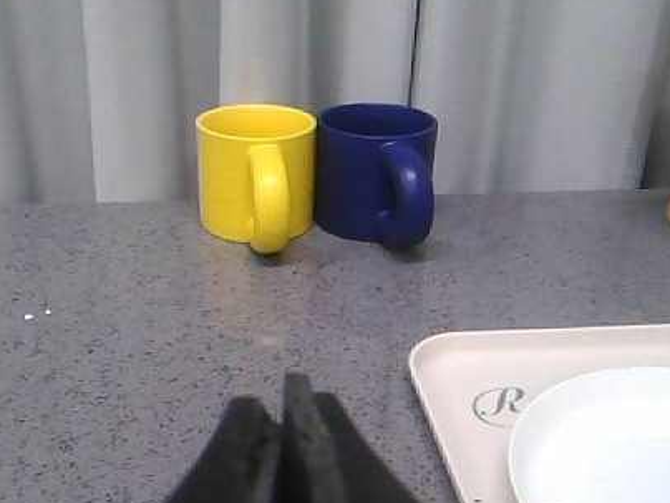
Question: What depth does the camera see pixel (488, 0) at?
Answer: The estimated depth of pixel (488, 0) from the camera is 643 millimeters.

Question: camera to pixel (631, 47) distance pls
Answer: Along the camera's viewing axis, pixel (631, 47) is 657 millimeters out.

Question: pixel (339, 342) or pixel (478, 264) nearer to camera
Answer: Between pixel (339, 342) and pixel (478, 264), the one more in the foreground is pixel (339, 342).

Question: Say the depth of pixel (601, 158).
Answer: Pixel (601, 158) lies at roughly 701 millimeters from the camera.

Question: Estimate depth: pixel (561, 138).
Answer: The z-distance from the camera to pixel (561, 138) is 692 millimeters.

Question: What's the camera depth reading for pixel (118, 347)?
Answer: The range from the camera to pixel (118, 347) is 465 millimeters.

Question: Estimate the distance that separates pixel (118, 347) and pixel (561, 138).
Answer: The actual distance between pixel (118, 347) and pixel (561, 138) is close to 414 millimeters.

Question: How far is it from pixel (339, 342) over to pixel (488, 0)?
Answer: Pixel (339, 342) and pixel (488, 0) are 318 millimeters apart.

